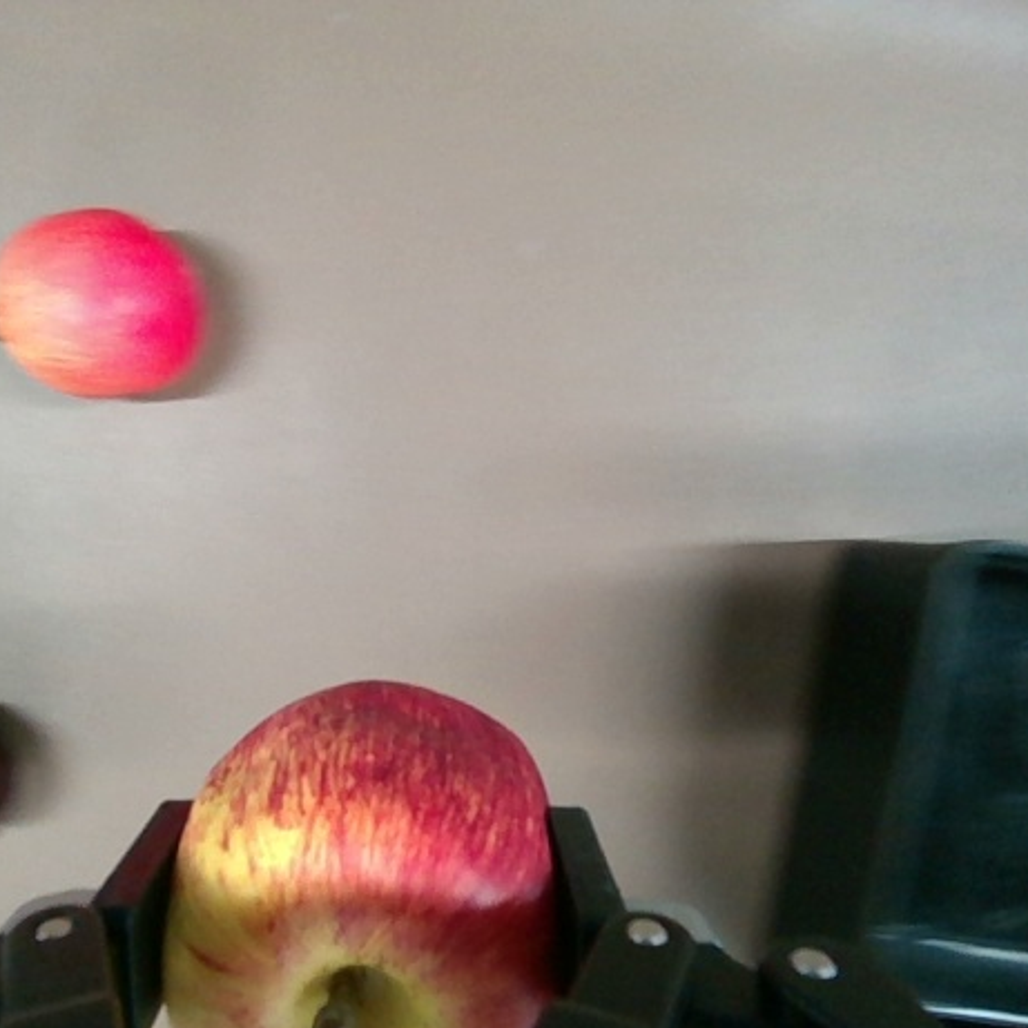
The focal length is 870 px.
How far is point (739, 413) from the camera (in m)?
0.388
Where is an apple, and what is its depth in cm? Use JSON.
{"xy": [362, 924], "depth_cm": 11.5}
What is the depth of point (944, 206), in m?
0.378
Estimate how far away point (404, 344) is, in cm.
38.7
